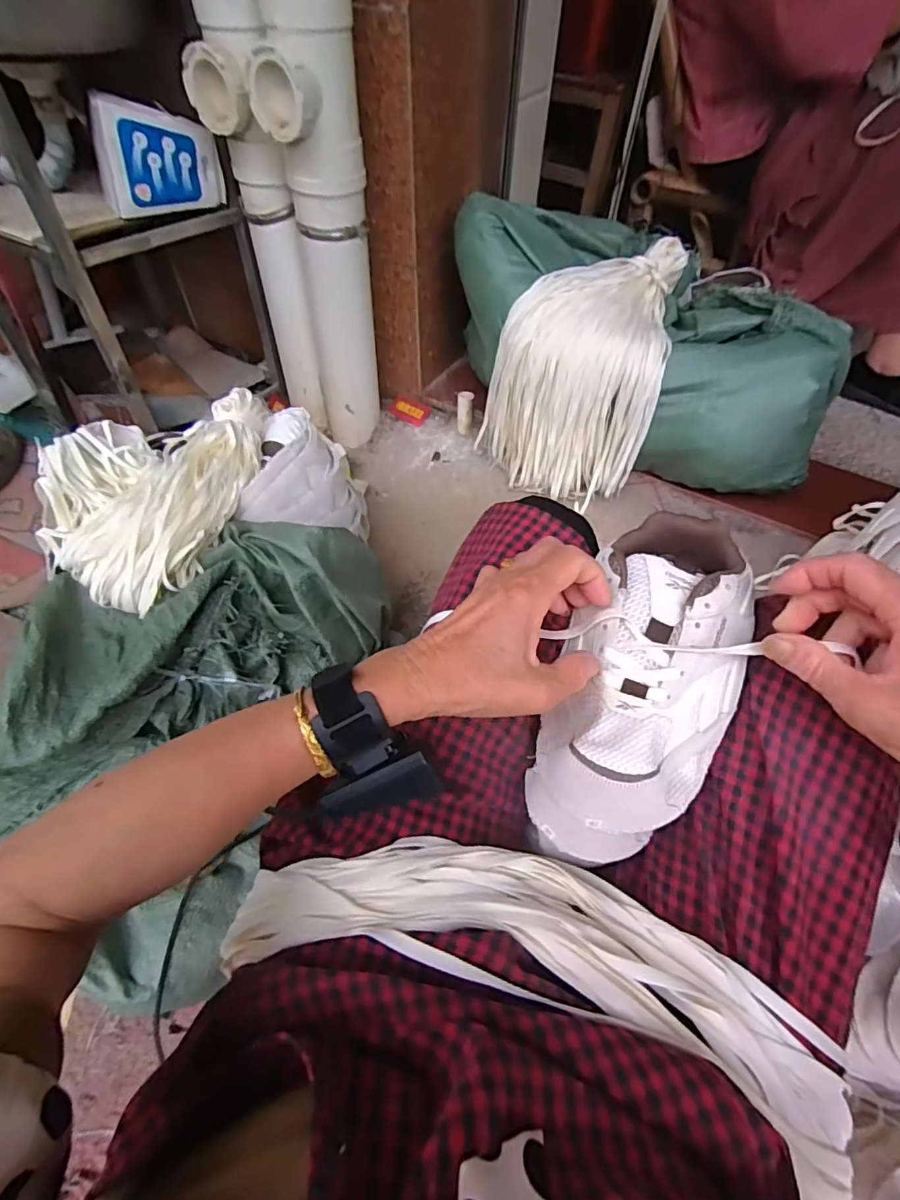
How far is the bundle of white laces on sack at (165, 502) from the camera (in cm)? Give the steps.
Edges: (37, 470), (259, 470)
Physical size ≈ 30.4 cm
Size in the image = 259 - 37 = 222 px
Focal length ≈ 520 px
Depth = focal length · physical size / size in the image = 520 · 30.4 / 222 = 71.2 cm
